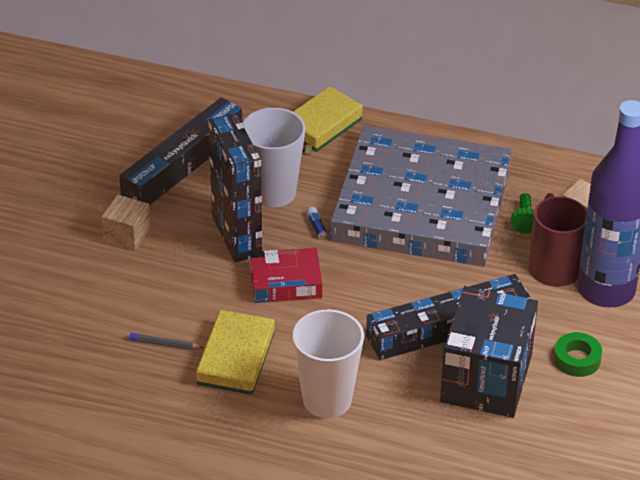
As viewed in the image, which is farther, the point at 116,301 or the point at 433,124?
the point at 433,124

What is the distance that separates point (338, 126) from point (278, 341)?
0.401 m

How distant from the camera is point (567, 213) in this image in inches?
107.46

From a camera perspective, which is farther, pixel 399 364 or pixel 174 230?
pixel 174 230

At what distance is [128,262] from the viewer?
2.758 m

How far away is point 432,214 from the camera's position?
9.104 feet

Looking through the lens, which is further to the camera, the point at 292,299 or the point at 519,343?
the point at 292,299

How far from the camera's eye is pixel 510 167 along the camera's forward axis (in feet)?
9.514

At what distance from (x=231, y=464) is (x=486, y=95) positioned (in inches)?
76.04

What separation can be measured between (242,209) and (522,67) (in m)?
1.779

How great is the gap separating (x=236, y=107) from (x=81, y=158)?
22.5cm

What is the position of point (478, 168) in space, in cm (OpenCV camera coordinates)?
(21.3, -9.6, 284.2)

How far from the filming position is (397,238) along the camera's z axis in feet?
9.048

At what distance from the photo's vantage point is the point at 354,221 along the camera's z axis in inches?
108.82

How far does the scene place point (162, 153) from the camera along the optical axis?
9.335ft

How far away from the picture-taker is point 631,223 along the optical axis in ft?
8.549

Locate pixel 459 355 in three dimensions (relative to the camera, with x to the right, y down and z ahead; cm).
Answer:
(16.6, 13.8, 251.9)
